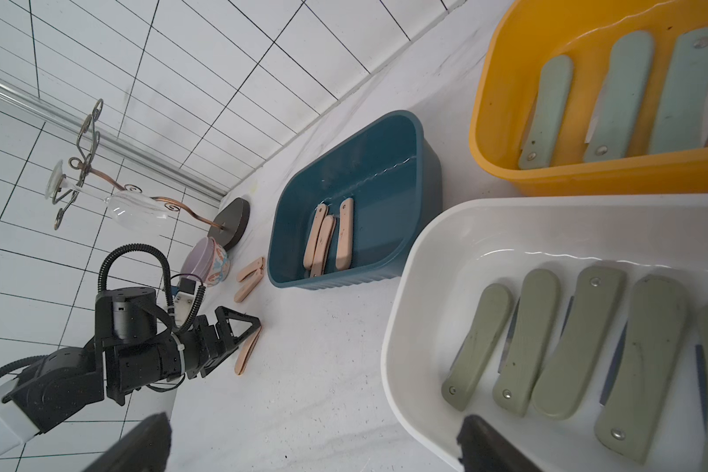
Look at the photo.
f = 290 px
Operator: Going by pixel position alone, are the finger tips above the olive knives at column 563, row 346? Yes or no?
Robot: No.
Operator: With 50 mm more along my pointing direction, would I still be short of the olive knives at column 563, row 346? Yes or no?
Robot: yes
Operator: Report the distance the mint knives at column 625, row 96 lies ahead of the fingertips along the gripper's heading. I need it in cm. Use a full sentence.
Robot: The along-axis distance from the fingertips to the mint knives at column 625, row 96 works out to 17 cm.
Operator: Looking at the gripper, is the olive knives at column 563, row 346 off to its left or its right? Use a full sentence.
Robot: In this image, the olive knives at column 563, row 346 sits on the gripper's right.
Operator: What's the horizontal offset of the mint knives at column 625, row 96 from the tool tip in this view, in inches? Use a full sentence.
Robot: The lateral move that lines the hand up with the mint knives at column 625, row 96 is 9 in to the right.
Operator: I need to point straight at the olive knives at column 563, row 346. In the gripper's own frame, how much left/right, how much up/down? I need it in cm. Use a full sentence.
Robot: The sideways and vertical offset from the gripper's axis to the olive knives at column 563, row 346 is 17 cm to the right and 5 cm down.
